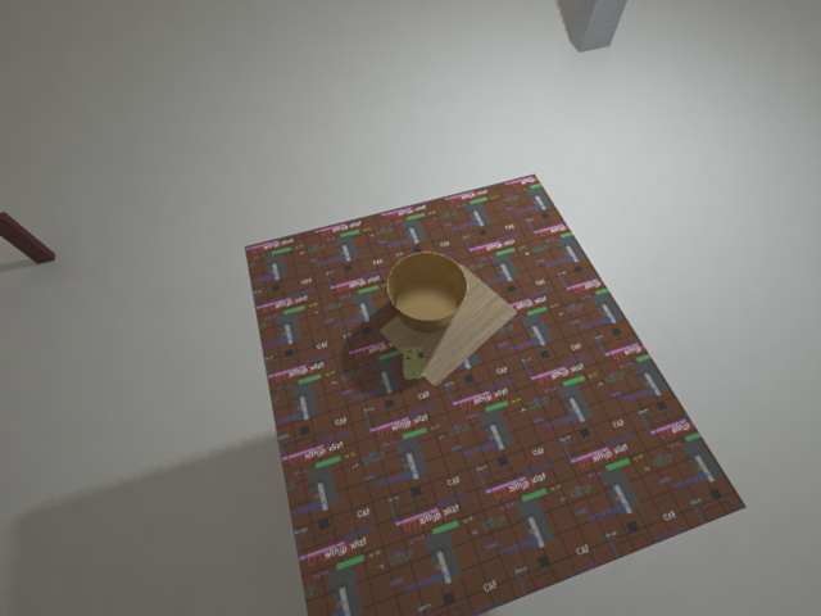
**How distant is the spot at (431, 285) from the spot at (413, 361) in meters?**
0.225 metres

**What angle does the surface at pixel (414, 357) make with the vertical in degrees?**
90 deg

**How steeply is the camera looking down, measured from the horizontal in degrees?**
61 deg

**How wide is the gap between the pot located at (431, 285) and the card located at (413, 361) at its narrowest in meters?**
0.036 metres

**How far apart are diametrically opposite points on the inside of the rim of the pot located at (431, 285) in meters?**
0.195 metres

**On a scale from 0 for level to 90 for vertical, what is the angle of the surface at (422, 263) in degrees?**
80 deg

